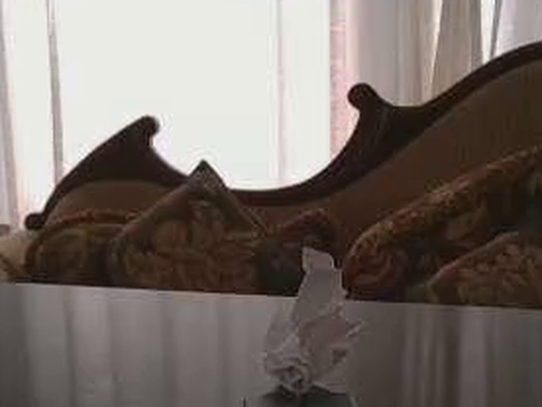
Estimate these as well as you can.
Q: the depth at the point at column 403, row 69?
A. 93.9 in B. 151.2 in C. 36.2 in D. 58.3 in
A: A
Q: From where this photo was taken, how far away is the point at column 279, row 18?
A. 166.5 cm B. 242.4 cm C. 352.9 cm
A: B
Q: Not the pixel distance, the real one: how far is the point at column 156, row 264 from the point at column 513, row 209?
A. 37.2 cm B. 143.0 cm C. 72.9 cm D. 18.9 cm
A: C
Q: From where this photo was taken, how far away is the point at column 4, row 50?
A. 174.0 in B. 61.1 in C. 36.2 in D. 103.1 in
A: D
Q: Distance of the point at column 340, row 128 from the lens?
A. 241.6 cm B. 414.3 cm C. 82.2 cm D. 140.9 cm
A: A
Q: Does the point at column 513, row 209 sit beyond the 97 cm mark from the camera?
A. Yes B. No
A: A
